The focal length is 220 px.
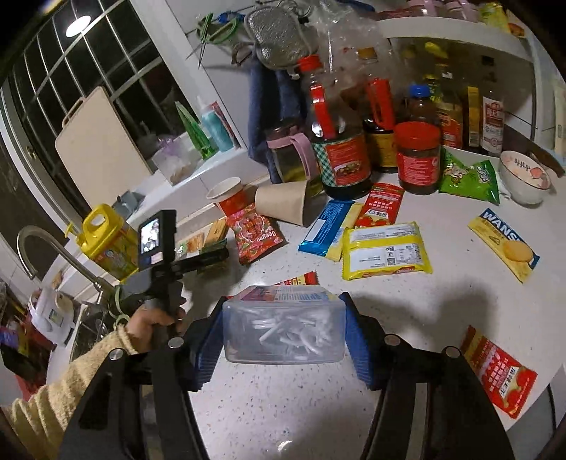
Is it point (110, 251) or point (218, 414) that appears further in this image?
point (110, 251)

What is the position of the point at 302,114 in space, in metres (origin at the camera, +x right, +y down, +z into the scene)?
(0.033, -0.247, 0.358)

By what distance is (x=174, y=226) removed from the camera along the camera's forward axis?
0.943ft

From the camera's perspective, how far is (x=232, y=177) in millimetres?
455

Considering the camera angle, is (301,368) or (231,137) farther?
(231,137)

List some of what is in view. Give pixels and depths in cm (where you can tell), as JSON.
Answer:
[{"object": "worktop", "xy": [301, 407], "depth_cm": 18.9}, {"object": "clear plastic box", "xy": [283, 329]}, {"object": "red wrapper", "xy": [301, 280]}]

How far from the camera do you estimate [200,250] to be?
0.421m

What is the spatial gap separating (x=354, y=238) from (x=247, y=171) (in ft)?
0.945

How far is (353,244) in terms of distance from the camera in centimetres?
28.6

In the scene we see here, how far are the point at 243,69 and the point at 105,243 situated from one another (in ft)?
1.511

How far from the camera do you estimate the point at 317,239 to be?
0.336 metres

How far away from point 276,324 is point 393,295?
0.647ft

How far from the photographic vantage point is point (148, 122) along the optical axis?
536 mm

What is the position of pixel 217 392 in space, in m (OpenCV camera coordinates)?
(-0.089, 0.195, 0.229)

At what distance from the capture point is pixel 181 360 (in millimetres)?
68

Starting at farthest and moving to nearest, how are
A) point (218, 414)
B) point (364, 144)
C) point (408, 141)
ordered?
1. point (364, 144)
2. point (408, 141)
3. point (218, 414)

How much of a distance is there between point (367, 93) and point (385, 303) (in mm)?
345

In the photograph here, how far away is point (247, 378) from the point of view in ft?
0.768
